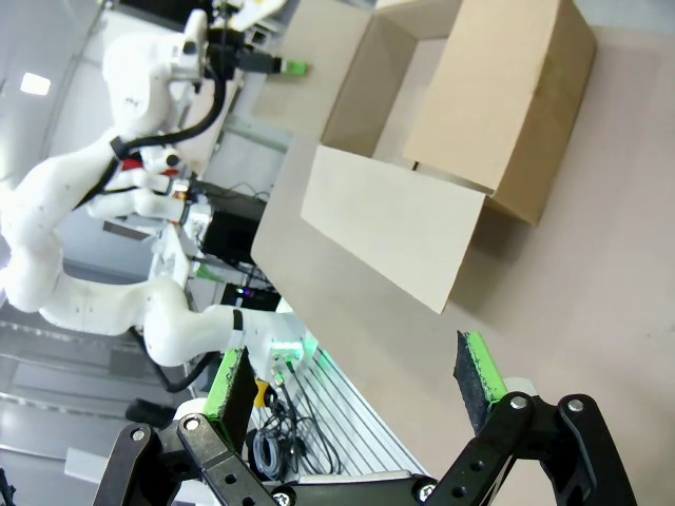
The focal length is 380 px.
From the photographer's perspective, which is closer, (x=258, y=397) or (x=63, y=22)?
(x=258, y=397)

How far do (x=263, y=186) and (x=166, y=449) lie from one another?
341.6cm

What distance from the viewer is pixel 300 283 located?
2.493 ft

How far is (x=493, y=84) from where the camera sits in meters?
0.328

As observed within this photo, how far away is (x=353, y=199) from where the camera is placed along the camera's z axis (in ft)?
1.618

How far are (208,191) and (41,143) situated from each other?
365.6 centimetres

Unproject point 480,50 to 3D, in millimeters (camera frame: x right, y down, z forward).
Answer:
(148, -221, 341)

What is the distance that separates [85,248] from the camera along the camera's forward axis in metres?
4.392

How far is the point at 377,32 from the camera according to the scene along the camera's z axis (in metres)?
0.554

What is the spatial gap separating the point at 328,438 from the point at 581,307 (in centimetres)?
64.0

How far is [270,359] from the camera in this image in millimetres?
898

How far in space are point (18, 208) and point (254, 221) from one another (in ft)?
4.875

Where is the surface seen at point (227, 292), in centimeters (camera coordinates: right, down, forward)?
(-66.7, 18.7, 223.8)

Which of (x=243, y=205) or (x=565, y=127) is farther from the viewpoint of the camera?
(x=243, y=205)

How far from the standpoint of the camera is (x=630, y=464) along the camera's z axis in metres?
0.239

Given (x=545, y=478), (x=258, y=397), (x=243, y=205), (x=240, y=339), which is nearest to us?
(x=545, y=478)

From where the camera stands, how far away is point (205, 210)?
73.10 inches

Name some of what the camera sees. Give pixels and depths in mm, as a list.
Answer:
- box (443, 137): 367 mm
